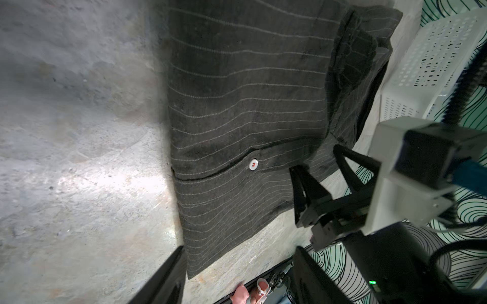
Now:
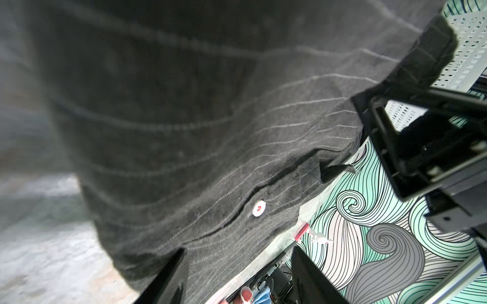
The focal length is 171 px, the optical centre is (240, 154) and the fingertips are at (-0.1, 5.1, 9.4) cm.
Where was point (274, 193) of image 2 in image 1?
[265, 156]
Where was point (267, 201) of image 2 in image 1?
[259, 161]
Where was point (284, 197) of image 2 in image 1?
[272, 162]
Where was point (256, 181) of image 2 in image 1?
[251, 143]
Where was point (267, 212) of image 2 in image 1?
[259, 169]
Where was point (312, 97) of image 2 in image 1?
[272, 82]
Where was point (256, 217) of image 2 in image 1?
[252, 170]
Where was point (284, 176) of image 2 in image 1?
[273, 146]
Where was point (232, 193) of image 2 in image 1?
[235, 145]
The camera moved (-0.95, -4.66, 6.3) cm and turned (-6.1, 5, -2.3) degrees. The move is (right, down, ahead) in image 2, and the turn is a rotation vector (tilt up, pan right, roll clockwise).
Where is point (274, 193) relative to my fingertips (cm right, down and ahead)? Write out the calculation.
Same point in image 1: (265, 156)
Lens distortion: small
Without the rotation = (265, 156) rotated by (6.1, -5, 2.3) degrees = (250, 139)
Disparity in y = 139 - 193 = -54 px
Pixels from centre = 139 - 154 = -15 px
Depth = (focal length * move down - pixels from centre * move ahead) / disparity = (171 * (-4.66) - (-15) * 6.3) / (-54) = (-796.86 - (-94.5)) / (-54) = -702.36 / (-54) = 13.0 cm
Right of the camera: about 2.6 cm
Down from the camera: about 2.8 cm
Offset = (right, down, depth) - fingertips = (2.6, 2.8, 13.0) - (-0.1, 5.1, 9.4) = (2.7, -2.3, 3.6) cm
Between the fingers? no
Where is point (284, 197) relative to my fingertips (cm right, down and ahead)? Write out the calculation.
Same point in image 1: (272, 162)
Lens distortion: small
Without the rotation = (272, 162) rotated by (6.1, -5, 2.3) degrees = (257, 145)
Disparity in y = 145 - 197 = -52 px
Pixels from centre = 145 - 154 = -9 px
Depth = (focal length * move down - pixels from centre * move ahead) / disparity = (171 * (-4.66) - (-9) * 6.3) / (-52) = (-796.86 - (-56.7)) / (-52) = -740.16 / (-52) = 14.2 cm
Right of the camera: about 3.7 cm
Down from the camera: about 3.4 cm
Offset = (right, down, depth) - fingertips = (3.7, 3.4, 14.2) - (-0.1, 5.1, 9.4) = (3.8, -1.7, 4.8) cm
Between the fingers? no
